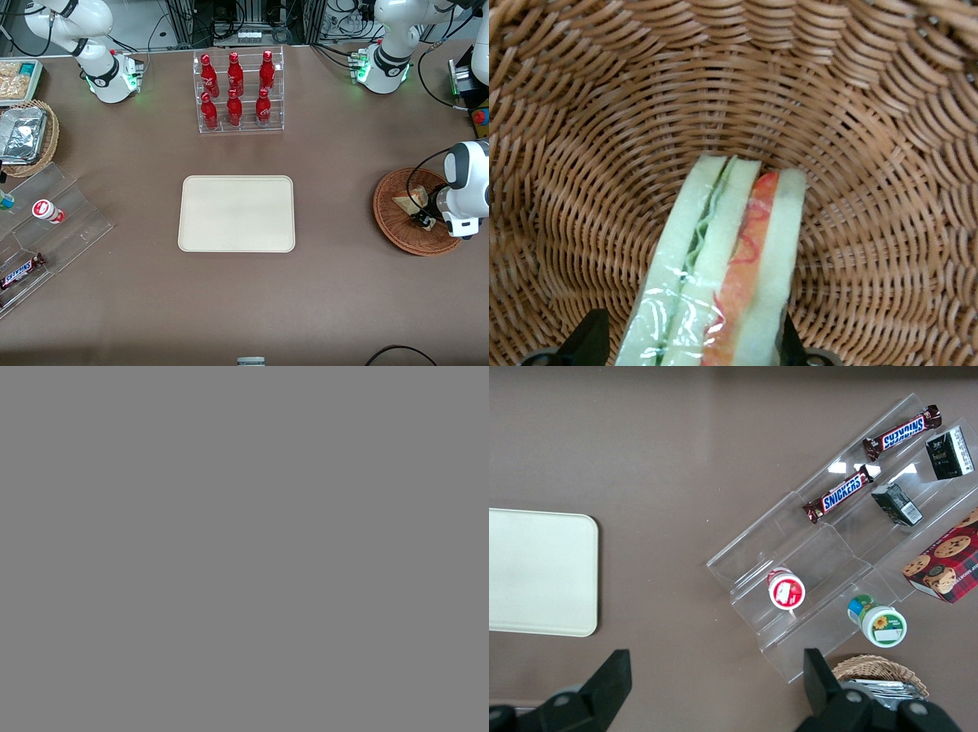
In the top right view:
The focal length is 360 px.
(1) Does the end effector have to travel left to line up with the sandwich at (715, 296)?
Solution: no
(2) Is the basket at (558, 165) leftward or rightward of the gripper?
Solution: left
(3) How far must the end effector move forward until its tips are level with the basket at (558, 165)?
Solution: 36 millimetres
